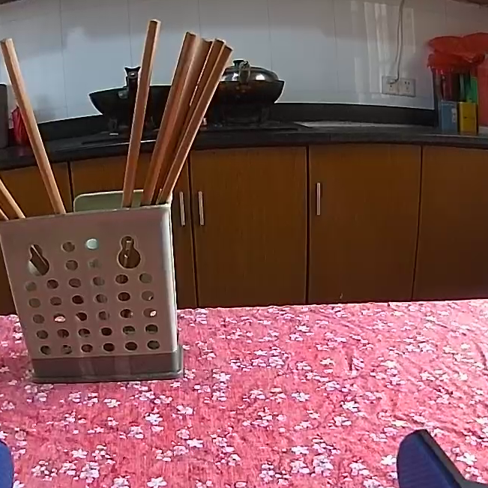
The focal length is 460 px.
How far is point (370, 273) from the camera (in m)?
1.592
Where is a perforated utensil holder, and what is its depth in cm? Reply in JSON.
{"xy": [92, 276], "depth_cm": 34.3}
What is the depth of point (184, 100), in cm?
27.7
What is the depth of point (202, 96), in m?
0.273
